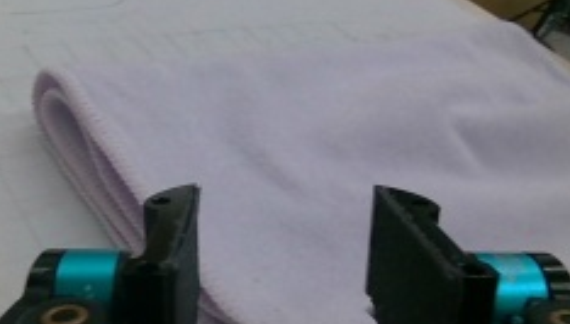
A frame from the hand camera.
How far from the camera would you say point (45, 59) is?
10 inches.
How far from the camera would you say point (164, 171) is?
7 inches.
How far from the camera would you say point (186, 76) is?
9 inches.
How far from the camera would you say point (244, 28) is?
13 inches.
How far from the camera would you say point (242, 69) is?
10 inches.
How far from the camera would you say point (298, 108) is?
10 inches.
